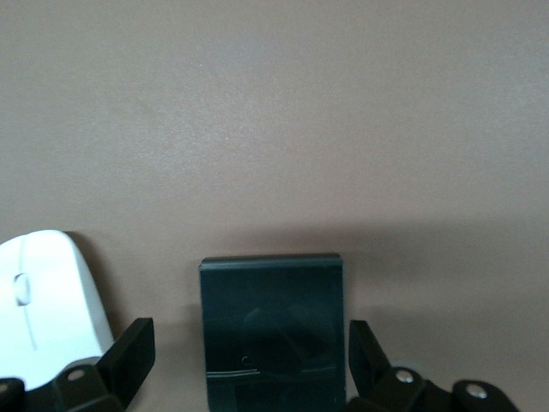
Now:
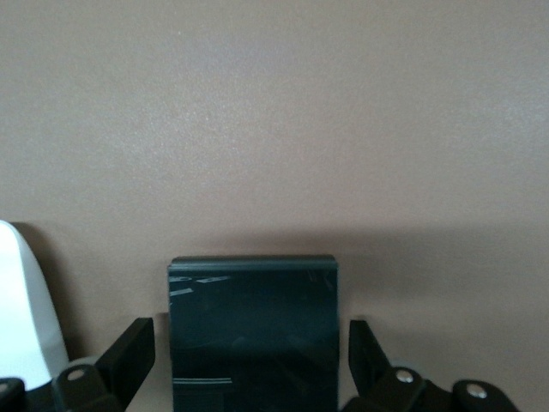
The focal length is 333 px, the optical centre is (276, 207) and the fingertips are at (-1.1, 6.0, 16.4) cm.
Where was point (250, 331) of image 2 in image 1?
[268, 325]
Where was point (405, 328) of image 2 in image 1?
[405, 316]
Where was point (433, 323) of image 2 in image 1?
[431, 311]
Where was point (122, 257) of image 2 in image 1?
[157, 259]
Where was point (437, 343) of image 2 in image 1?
[436, 330]
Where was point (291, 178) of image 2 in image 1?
[300, 179]
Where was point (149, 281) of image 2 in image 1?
[181, 279]
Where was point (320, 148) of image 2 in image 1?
[325, 149]
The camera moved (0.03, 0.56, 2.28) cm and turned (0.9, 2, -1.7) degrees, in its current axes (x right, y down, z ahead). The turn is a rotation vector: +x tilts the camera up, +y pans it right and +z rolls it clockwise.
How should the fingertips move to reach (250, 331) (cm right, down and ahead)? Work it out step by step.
Same point in image 1: (268, 325)
Lens distortion: small
With the camera's turn undone = (268, 325) rotated by (-0.9, -2, 1.7) degrees = (253, 331)
Disparity in x = 253 - 250 = 3 px, too small to triangulate
Estimated depth ≈ 13.9 cm
Right of the camera = (x - centre x) × depth / focal length = (250 - 276) × 13.9 / 333 = -1.1 cm
Down from the camera = (y - centre y) × depth / focal length = (331 - 207) × 13.9 / 333 = 5.2 cm
Offset = (right, down, depth) - fingertips = (-1.1, 5.2, 13.9) - (-1.1, 6.0, 16.4) = (0.0, -0.8, -2.5) cm
Between the fingers? maybe
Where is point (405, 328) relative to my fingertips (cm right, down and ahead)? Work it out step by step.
Same point in image 1: (405, 316)
Lens distortion: small
With the camera's turn undone = (405, 316) rotated by (-0.9, -2, 1.7) degrees = (389, 324)
Disparity in x = 389 - 405 = -16 px
Pixels from centre = 389 - 276 = 113 px
Depth = (focal length × move right - pixels from centre × move ahead) / disparity = (333 × 0.03 - 113 × 2.28) / (-16) = (9.99 - 257.64) / (-16) = -247.65 / (-16) = 15.5 cm
Right of the camera = (x - centre x) × depth / focal length = (405 - 276) × 15.5 / 333 = 6.0 cm
Down from the camera = (y - centre y) × depth / focal length = (328 - 207) × 15.5 / 333 = 5.6 cm
Offset = (right, down, depth) - fingertips = (6.0, 5.6, 15.5) - (-1.1, 6.0, 16.4) = (7.1, -0.4, -0.9) cm
Between the fingers? no
